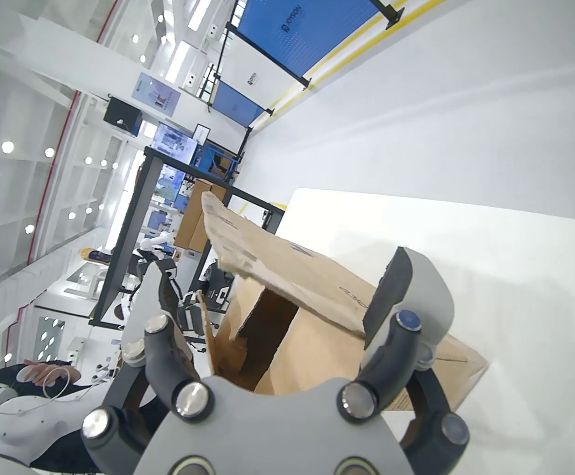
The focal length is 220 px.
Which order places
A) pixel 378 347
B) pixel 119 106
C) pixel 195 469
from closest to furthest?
pixel 195 469, pixel 378 347, pixel 119 106

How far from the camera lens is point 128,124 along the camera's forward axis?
3.815m

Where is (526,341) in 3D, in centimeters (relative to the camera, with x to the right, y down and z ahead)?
(21.9, 9.5, 19.1)

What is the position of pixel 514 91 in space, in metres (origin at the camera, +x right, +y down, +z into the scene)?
(0.923, -0.594, 0.828)

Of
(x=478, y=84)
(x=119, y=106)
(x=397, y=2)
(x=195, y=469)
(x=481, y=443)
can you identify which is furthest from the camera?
(x=119, y=106)

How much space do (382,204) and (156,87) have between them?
15.504 feet

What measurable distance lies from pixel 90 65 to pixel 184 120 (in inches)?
63.39

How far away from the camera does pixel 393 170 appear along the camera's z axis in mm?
1260

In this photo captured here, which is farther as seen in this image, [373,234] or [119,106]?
[119,106]

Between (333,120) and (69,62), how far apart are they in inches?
171.17

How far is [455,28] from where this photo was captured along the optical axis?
1167 mm

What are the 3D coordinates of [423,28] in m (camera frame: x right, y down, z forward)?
(0.921, -1.411, 1.406)

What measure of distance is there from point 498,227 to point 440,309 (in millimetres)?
249

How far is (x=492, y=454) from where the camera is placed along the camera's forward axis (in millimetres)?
180

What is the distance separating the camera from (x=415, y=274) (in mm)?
79

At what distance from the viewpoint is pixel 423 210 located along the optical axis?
1.064 ft

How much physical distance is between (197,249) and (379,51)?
6.995ft

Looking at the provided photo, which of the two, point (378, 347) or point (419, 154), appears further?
point (419, 154)

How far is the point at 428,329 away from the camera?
73 millimetres

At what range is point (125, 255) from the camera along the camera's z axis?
89.9cm

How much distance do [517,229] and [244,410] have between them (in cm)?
30.6

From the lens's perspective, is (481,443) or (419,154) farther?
(419,154)

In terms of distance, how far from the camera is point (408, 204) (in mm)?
348
